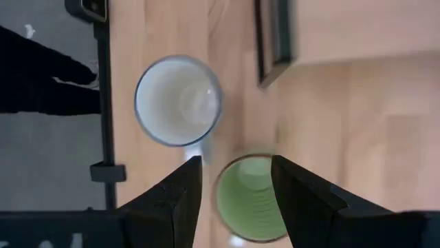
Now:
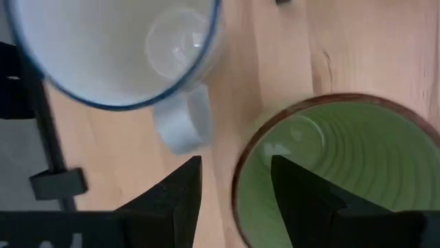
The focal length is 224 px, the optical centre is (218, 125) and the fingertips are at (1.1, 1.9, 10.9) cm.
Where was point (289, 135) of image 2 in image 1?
[254, 165]
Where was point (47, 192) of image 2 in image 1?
[98, 177]
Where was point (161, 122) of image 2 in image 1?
[188, 152]
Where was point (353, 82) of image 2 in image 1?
[298, 143]
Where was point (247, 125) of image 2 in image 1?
[232, 152]
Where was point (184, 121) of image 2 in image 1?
[198, 152]
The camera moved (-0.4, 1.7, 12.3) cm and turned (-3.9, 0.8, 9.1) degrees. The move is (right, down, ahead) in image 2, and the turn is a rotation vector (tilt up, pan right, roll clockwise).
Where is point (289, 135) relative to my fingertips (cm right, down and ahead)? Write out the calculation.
Match in image 1: (254, 165)
Lens distortion: small
With the camera's turn undone = (254, 165) rotated by (3.9, -0.8, -9.1) degrees = (255, 144)
Shift in x = 255 - 289 = -34 px
Pixels from centre = 255 - 218 = 37 px
Depth = (focal length * move right - pixels from centre * move ahead) / shift = (224 * (-0.4) - 37 * 12.3) / (-34) = (-89.6 - 455.1) / (-34) = -544.7 / (-34) = 16.0 cm
Right of the camera = (x - centre x) * depth / focal length = (289 - 218) * 16.0 / 224 = 5.1 cm
Down from the camera = (y - centre y) * depth / focal length = (135 - 125) * 16.0 / 224 = 0.7 cm
From the fingertips = (right, down, depth) - fingertips = (5.1, 0.7, 16.0) - (1.1, 1.9, 10.9) = (4.0, -1.2, 5.1) cm
Would closing now pinch that exact spot? no
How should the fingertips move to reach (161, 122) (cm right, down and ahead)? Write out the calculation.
Match in image 1: (188, 152)
Lens distortion: small
With the camera's turn undone = (188, 152) rotated by (3.9, -0.8, -9.1) degrees = (188, 141)
Shift in x = 188 - 161 = 27 px
Pixels from centre = 188 - 218 = -30 px
Depth = (focal length * move right - pixels from centre * move ahead) / shift = (224 * (-0.4) - (-30) * 12.3) / 27 = (-89.6 - (-369)) / 27 = 279.4 / 27 = 10.3 cm
Right of the camera = (x - centre x) * depth / focal length = (161 - 218) * 10.3 / 224 = -2.6 cm
Down from the camera = (y - centre y) * depth / focal length = (122 - 125) * 10.3 / 224 = -0.1 cm
From the fingertips = (right, down, depth) - fingertips = (-2.6, -0.1, 10.3) - (1.1, 1.9, 10.9) = (-3.7, -2.0, -0.6) cm
Would closing now pinch that exact spot? no
